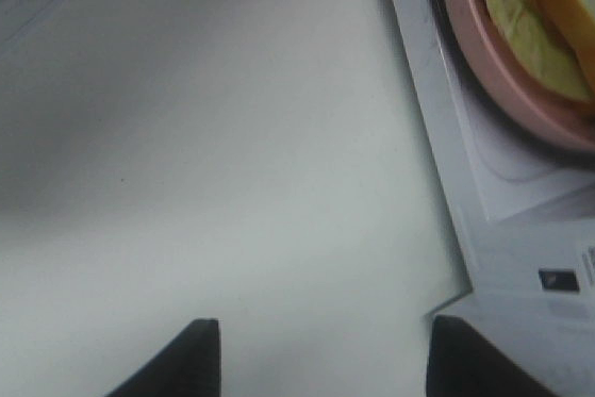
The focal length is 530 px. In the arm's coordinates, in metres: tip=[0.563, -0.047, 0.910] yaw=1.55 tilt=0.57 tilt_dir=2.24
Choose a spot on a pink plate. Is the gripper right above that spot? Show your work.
Pink plate: pixel (554, 118)
Going straight down, the gripper lands at: (171, 274)
Error right in the picture ≈ 0.180 m
Error up in the picture ≈ 0.083 m
Picture right, in the arm's axes = (cos(yaw), sin(yaw)) = (cos(1.55), sin(1.55)) = (0.021, 1.000)
Picture up, in the arm's axes = (-sin(yaw), cos(yaw)) = (-1.000, 0.021)
Move = error right × picture right + error up × picture up = 0.180 × (0.021, 1.000) + 0.083 × (-1.000, 0.021) = (-0.079, 0.182) m
New position = tip + move = (0.563, -0.047) + (-0.079, 0.182) = (0.484, 0.135) m
Length of the move = √((-0.079)² + 0.182²) = 0.198 m
Lined up (within 0.02 m)? 0.198 ≥ 0.02, so no
